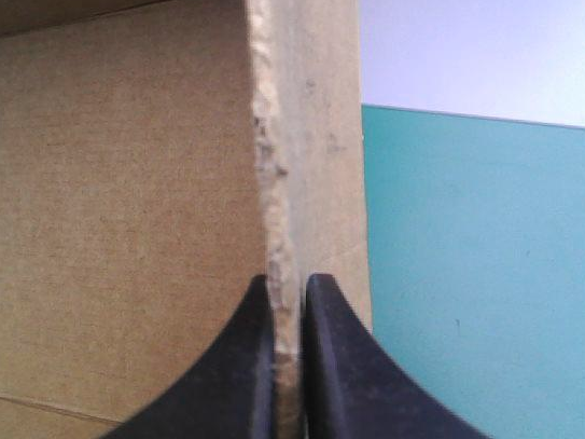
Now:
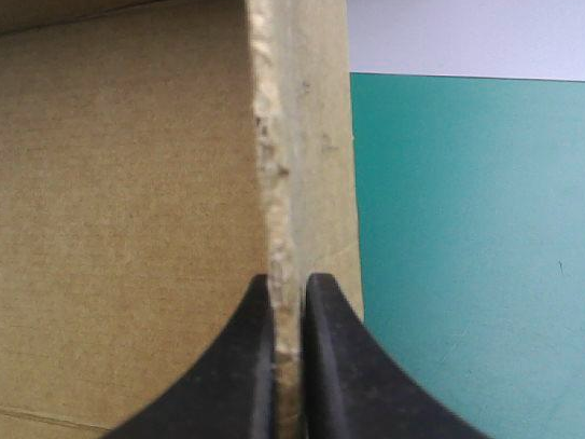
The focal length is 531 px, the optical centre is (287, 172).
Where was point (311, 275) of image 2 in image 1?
moved
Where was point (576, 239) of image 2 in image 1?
[480, 296]
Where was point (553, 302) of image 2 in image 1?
[457, 364]
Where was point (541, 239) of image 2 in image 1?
[447, 295]
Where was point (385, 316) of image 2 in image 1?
hidden
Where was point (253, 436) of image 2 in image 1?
on the gripper
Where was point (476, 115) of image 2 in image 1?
[389, 155]
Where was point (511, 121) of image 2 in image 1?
[422, 163]
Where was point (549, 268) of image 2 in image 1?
[455, 326]
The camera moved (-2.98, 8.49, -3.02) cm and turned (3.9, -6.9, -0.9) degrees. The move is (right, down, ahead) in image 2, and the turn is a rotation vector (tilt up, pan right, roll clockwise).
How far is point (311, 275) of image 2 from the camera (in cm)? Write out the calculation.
In image 1: it moved, so can't triangulate
Estimated depth ~ 11.7 cm
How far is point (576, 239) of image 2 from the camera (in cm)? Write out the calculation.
In image 1: (480, 296)
Lens distortion: small
Without the rotation = (480, 296) rotated by (-3.9, 6.9, 0.9) degrees = (558, 346)
Shift in y = 346 - 239 = 107 px
Pixels from centre = 346 - 172 = 174 px
Depth = (focal length * move down - pixels from centre * move ahead) / shift = (531 * 8.49 - 174 * (-3.02)) / 107 = (4508.19 - (-525.48)) / 107 = 5033.67 / 107 = 47.0 cm
